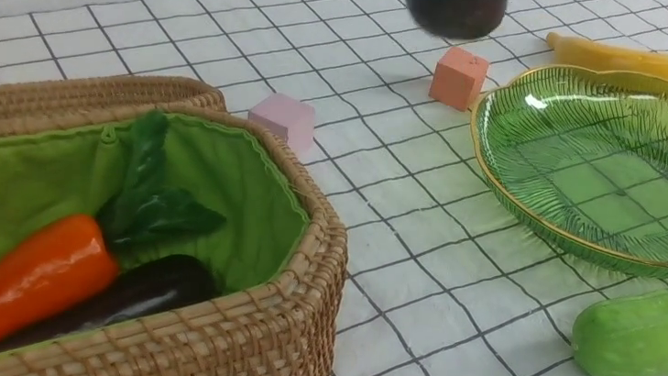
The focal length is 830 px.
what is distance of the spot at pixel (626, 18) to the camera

roughly 87.2 cm

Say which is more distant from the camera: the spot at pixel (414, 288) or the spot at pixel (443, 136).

the spot at pixel (443, 136)

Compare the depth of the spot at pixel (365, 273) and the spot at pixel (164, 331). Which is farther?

the spot at pixel (365, 273)

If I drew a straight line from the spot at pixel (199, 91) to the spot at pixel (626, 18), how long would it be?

roughly 51.9 cm

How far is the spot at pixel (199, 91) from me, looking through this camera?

roughly 56.1 cm

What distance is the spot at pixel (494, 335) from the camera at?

roughly 50.2 cm

